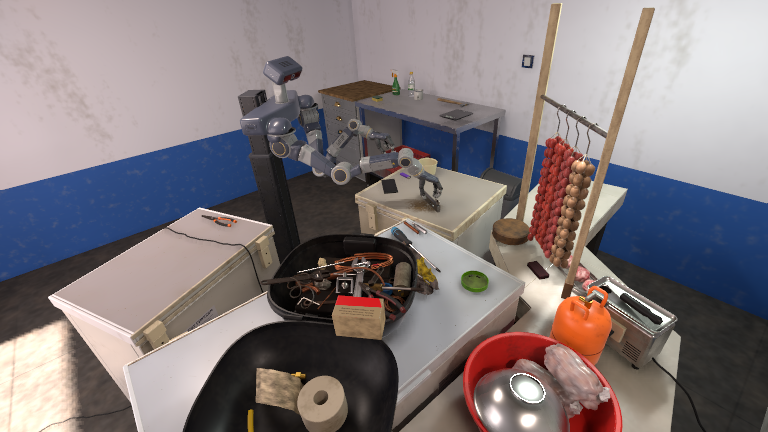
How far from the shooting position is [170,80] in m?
2.958

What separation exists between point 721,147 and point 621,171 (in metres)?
0.501

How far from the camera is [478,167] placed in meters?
3.253

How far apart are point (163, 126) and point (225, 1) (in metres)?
1.172

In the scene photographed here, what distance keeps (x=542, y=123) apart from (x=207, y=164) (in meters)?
2.946

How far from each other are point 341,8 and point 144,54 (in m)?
1.893

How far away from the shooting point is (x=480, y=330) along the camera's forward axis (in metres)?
1.067

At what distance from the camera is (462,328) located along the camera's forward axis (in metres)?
1.002

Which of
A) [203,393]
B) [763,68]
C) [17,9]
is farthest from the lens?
[17,9]

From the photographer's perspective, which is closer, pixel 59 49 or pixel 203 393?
pixel 203 393

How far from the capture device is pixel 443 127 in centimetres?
258.7

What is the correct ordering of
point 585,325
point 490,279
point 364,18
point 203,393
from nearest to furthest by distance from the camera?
1. point 203,393
2. point 585,325
3. point 490,279
4. point 364,18

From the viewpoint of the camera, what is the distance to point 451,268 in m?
1.220

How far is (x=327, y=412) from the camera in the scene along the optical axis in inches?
29.00

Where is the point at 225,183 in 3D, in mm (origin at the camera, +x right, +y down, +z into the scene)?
(-1582, -324, 3575)

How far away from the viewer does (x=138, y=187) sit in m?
3.098

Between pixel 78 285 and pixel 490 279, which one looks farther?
pixel 78 285

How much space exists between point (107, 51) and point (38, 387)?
2.259 m

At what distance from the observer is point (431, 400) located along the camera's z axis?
1023 mm

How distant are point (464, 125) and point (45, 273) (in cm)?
340.6

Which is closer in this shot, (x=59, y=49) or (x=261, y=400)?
(x=261, y=400)

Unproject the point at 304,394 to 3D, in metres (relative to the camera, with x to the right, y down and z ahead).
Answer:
(-0.171, 0.384, 0.771)

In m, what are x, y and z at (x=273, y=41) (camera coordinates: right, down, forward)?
(-1.038, -1.640, 3.365)
